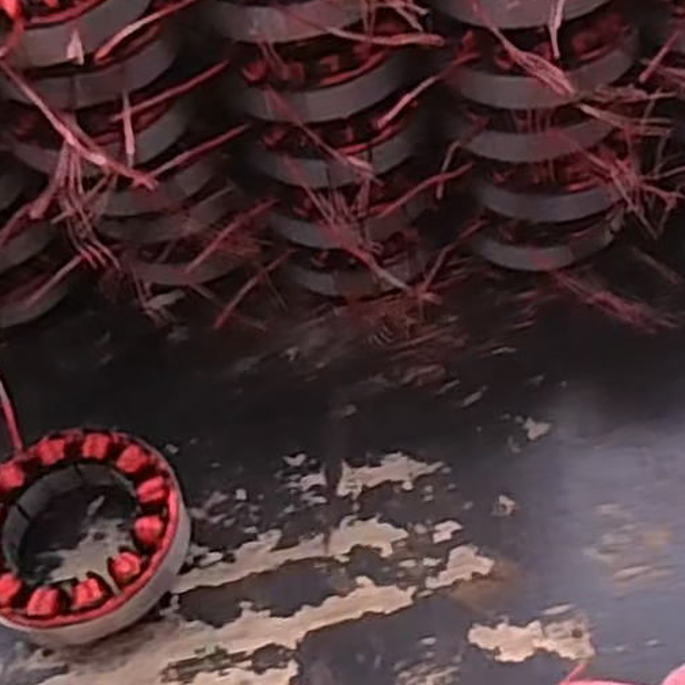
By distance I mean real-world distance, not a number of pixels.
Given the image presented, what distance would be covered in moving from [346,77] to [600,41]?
0.103 metres

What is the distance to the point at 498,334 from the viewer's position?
462 millimetres

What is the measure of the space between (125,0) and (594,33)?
0.181 meters

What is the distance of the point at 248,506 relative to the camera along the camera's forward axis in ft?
1.393

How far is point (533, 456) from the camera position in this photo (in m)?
0.422

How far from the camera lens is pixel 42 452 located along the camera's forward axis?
1.381 feet

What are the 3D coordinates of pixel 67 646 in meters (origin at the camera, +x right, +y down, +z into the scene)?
(-0.110, 0.122, 0.399)

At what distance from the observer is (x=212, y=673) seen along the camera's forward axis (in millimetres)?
381

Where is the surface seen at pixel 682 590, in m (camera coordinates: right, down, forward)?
(0.134, 0.098, 0.378)

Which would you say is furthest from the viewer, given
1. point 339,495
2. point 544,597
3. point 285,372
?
point 285,372

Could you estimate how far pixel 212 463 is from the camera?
440 millimetres

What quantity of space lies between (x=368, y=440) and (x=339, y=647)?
9.5 cm

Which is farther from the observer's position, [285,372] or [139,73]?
[285,372]

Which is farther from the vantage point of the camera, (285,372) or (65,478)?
(285,372)

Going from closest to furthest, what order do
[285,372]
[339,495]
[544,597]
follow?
[544,597]
[339,495]
[285,372]

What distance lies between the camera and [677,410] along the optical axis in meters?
0.428

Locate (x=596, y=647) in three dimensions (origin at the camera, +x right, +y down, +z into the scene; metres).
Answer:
(0.097, 0.117, 0.368)

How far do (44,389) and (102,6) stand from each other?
19.2 centimetres

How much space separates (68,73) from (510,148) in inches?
7.21

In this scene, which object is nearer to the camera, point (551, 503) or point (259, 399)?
point (551, 503)

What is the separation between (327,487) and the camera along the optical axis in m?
0.426

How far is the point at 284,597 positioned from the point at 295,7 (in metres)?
0.232

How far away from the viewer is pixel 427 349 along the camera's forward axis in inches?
18.20
